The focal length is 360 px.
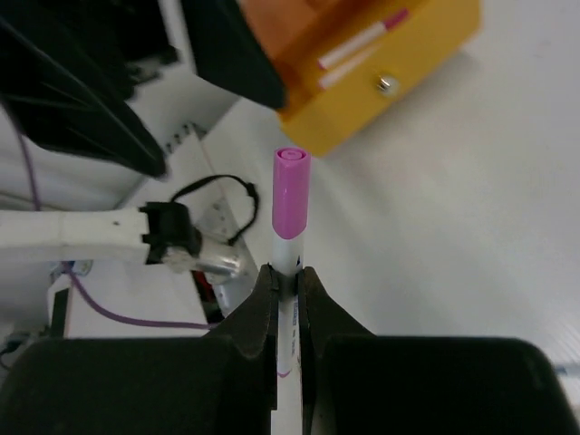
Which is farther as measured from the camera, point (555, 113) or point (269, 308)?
point (555, 113)

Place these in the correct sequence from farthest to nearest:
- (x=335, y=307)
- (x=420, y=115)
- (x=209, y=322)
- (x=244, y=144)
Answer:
(x=244, y=144), (x=209, y=322), (x=420, y=115), (x=335, y=307)

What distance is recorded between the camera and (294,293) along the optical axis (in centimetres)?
14.8

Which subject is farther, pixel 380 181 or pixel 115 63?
pixel 380 181

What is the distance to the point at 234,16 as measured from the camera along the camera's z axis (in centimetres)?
16.8

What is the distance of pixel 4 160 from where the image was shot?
0.693 m

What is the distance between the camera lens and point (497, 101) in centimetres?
42.7

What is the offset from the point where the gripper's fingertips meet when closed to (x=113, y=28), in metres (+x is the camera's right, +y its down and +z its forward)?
(-0.088, -0.118, 0.026)

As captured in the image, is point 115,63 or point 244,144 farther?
point 244,144

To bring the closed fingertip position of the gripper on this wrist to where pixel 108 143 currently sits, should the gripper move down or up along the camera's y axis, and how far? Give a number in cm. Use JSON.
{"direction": "up", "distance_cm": 5.4}

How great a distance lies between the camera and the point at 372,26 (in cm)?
42.5

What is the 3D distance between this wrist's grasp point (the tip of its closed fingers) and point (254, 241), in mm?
440

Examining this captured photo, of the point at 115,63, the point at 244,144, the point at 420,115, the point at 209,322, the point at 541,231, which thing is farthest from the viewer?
the point at 244,144

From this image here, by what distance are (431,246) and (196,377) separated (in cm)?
42.5

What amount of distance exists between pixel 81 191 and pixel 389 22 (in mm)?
748

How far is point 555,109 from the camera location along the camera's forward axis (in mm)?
389

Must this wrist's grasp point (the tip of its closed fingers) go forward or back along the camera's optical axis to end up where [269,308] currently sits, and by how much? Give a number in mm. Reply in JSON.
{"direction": "back", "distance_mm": 49}

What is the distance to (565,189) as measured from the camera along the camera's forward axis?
1.200 feet

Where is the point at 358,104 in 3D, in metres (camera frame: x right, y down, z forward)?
(0.065, -0.125, 0.378)

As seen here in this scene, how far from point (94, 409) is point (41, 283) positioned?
3.916 feet

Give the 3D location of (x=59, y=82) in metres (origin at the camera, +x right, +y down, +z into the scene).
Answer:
(-0.094, -0.055, 0.139)

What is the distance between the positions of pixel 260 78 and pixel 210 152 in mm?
559

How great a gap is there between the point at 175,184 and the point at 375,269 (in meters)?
0.473

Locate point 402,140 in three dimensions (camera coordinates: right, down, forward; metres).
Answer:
(0.144, -0.110, 0.483)

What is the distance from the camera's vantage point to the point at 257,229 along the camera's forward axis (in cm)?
58.6

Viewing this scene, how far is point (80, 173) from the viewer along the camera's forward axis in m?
0.785

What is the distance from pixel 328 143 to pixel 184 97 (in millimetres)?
470
